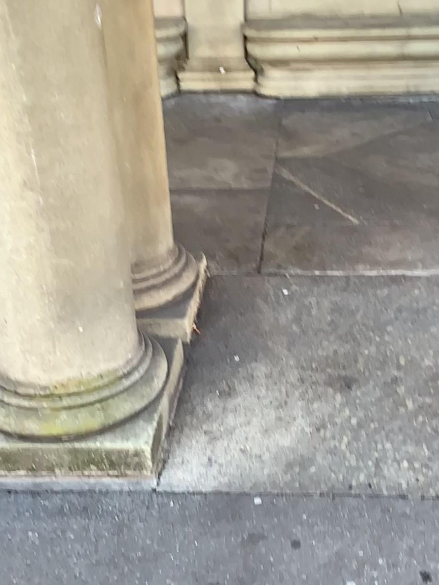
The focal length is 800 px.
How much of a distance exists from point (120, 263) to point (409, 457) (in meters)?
0.97

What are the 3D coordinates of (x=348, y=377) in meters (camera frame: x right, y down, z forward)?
(0.42, 0.28, 2.61)

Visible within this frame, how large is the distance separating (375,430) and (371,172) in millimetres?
2291

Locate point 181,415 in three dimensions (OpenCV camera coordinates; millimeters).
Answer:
(-117, 379, 2478)

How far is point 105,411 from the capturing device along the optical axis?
88.4 inches

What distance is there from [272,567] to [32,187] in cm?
108

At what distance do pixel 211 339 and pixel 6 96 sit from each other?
1.26 m

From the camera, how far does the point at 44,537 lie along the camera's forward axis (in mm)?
2082

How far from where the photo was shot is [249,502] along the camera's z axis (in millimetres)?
2132

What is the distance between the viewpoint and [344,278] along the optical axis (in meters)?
3.22

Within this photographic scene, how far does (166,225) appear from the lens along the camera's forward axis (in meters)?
2.87

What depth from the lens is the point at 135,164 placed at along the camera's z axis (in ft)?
7.91

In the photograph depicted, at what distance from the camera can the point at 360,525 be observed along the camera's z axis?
203 centimetres

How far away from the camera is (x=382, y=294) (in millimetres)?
3093

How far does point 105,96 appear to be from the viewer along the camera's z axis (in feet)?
6.66

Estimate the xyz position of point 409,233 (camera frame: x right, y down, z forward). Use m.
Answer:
(0.85, -0.27, 3.58)
